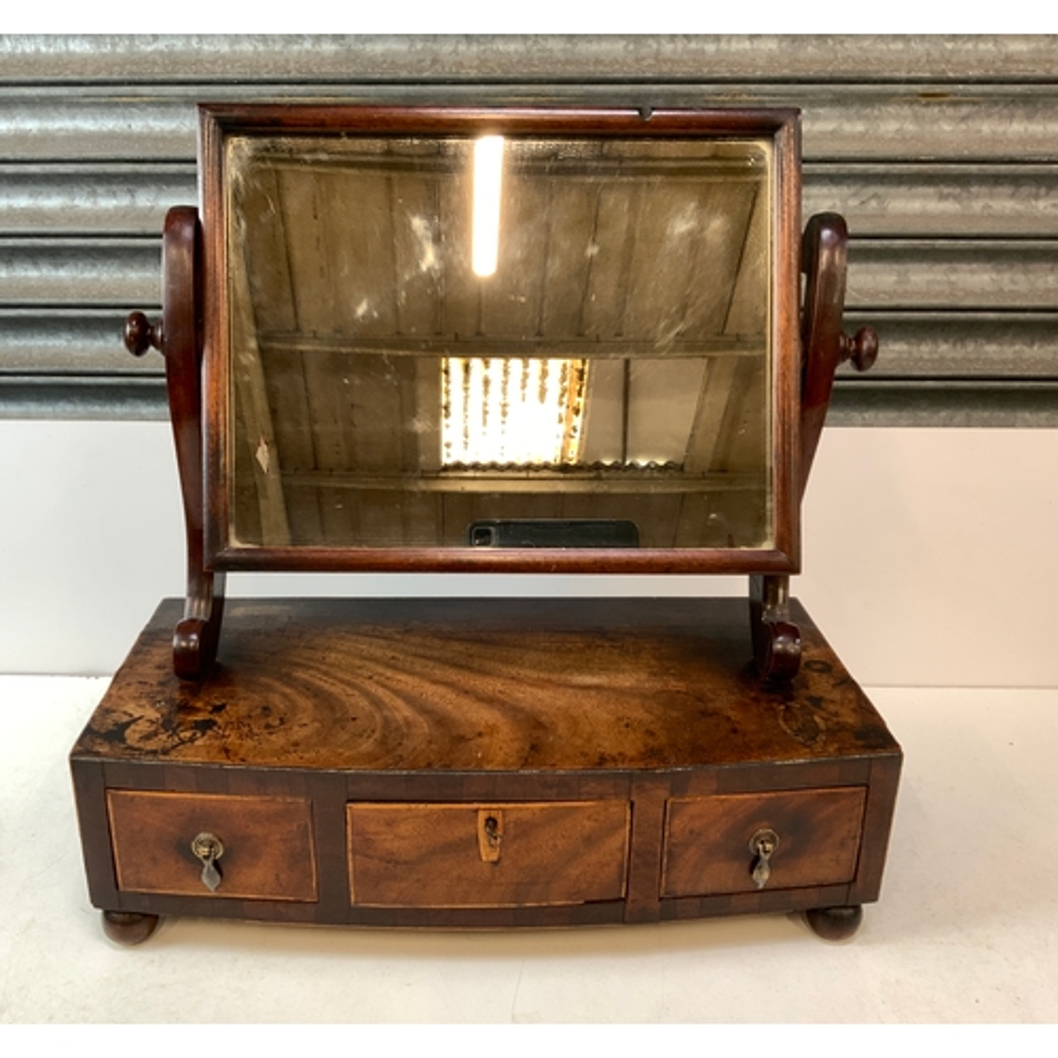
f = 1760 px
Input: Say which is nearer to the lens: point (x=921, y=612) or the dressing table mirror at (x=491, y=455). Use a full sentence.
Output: For point (x=921, y=612) versus the dressing table mirror at (x=491, y=455), closer to the camera is the dressing table mirror at (x=491, y=455).
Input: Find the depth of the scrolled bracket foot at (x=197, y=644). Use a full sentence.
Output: In this image, the depth of the scrolled bracket foot at (x=197, y=644) is roughly 101.7 cm.
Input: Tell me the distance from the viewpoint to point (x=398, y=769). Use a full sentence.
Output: The scene depth at point (x=398, y=769) is 96.4 cm.
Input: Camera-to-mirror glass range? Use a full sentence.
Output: From the viewpoint of this photo, the mirror glass is 102.3 cm away.
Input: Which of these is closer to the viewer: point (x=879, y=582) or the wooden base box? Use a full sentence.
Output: In the comparison between point (x=879, y=582) and the wooden base box, the closer to the camera is the wooden base box.
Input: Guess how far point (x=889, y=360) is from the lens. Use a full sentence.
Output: The image puts point (x=889, y=360) at a depth of 126.0 cm.
